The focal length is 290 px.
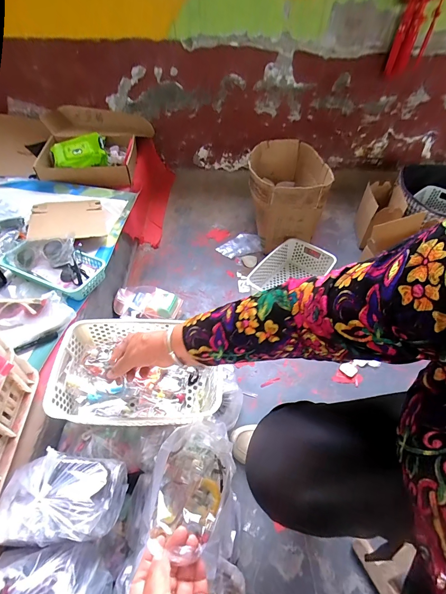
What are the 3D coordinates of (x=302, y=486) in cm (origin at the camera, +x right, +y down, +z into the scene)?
(7.8, 18.5, 28.0)

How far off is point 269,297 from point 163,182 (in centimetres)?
135.7

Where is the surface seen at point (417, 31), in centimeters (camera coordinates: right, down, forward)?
(75.5, -102.7, 116.7)

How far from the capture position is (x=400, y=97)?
1.411m

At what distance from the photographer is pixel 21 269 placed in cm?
75.6

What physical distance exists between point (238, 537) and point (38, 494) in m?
0.388

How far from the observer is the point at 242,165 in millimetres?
1673

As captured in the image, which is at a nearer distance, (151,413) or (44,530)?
(44,530)

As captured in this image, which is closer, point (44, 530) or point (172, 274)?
point (44, 530)

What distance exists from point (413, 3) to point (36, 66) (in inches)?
61.63

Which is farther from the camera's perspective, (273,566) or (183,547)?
(273,566)

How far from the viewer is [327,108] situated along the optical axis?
4.911 ft

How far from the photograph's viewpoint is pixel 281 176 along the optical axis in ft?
4.576

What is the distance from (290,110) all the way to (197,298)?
1.081m

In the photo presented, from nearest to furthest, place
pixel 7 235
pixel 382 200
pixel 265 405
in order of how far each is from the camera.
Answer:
pixel 265 405 < pixel 7 235 < pixel 382 200

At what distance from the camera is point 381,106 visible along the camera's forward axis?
1.433 m

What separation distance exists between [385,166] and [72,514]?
1.960m

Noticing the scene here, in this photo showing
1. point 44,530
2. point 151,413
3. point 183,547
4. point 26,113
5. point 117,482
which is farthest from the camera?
point 26,113

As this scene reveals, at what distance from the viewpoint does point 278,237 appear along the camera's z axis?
113.3 cm

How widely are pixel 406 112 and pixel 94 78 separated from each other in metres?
1.486

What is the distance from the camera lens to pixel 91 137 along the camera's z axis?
119.4 centimetres

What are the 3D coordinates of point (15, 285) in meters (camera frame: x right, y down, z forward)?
(-0.544, -0.029, 0.778)

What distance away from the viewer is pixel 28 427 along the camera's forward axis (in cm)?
53.2
